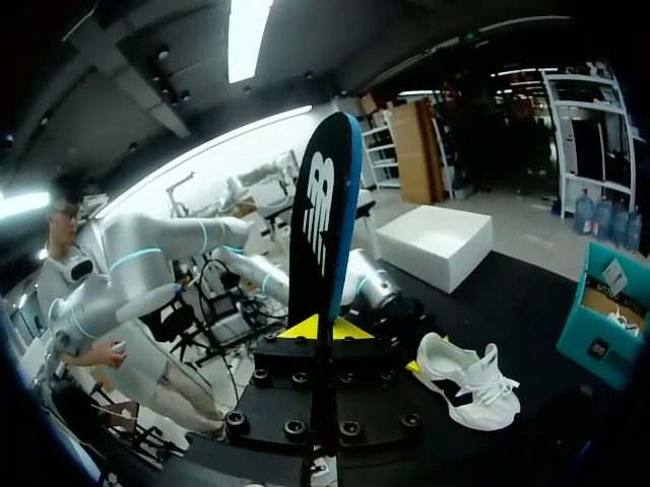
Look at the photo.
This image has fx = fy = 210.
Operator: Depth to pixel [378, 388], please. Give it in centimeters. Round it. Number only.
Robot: 6
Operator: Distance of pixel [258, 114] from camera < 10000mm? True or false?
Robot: true
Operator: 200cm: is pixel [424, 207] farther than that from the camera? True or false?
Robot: false
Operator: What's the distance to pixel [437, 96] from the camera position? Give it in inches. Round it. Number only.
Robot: 105
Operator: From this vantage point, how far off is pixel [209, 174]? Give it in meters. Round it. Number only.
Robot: 4.04
